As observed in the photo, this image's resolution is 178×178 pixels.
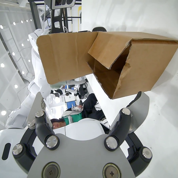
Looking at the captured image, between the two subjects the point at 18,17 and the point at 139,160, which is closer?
the point at 139,160

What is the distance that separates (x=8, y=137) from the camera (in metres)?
0.337

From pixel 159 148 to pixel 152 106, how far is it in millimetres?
79

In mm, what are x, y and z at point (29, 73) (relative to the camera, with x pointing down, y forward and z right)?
(-890, 4642, -3594)

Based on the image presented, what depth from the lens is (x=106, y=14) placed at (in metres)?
0.230

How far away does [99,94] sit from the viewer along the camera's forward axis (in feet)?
1.304

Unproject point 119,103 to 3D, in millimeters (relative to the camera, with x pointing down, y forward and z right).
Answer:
(47, 255, 88)

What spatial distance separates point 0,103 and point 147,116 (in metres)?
5.401

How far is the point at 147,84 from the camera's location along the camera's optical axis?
129 mm

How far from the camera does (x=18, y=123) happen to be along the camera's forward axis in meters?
0.455

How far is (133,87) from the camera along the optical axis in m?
0.120

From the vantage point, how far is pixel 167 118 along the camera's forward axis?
0.128 meters

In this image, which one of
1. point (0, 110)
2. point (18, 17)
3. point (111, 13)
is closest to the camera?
point (111, 13)

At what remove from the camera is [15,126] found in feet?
1.440

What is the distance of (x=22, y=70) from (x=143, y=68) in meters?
5.899

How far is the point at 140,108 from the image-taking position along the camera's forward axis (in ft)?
0.268

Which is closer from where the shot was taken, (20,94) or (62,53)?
(62,53)

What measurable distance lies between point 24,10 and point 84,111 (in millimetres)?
6503

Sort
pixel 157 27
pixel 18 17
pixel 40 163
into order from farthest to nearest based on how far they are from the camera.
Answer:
1. pixel 18 17
2. pixel 157 27
3. pixel 40 163

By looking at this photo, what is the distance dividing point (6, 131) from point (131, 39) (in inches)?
22.98

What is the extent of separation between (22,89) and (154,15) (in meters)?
5.539

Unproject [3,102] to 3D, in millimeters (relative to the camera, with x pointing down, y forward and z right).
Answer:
(684, 3562, -4127)

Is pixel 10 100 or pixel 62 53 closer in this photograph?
pixel 62 53
